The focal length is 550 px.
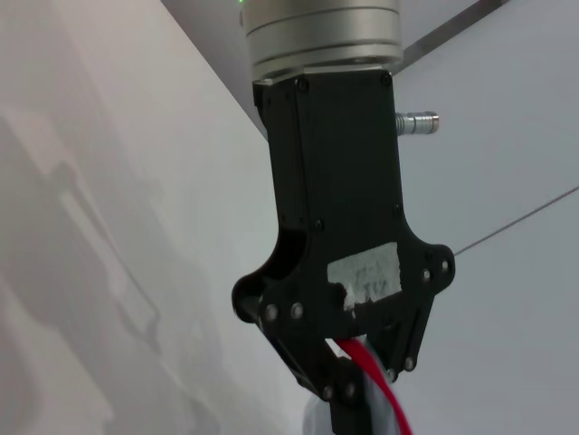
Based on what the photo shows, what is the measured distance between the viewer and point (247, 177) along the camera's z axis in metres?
0.589

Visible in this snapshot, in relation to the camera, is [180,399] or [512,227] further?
[512,227]

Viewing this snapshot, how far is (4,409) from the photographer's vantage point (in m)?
0.219

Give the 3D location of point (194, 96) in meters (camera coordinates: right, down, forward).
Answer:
(-0.105, -0.126, 0.567)

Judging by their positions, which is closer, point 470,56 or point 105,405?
point 105,405

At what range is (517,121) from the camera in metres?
0.660

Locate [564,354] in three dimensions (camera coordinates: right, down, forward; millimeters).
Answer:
(260, 132, 537)

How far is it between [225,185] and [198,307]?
17.4 cm

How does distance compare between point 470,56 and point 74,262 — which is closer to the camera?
point 74,262

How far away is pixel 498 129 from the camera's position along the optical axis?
2.189ft

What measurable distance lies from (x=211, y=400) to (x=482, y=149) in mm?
470

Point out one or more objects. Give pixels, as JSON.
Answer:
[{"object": "red zipper", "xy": [373, 372]}]

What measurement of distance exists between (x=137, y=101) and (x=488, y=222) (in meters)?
0.402

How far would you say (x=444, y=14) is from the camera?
754 millimetres

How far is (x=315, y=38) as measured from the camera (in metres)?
0.193

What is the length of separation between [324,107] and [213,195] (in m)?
0.305

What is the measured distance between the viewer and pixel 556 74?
663mm

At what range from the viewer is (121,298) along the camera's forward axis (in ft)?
1.029
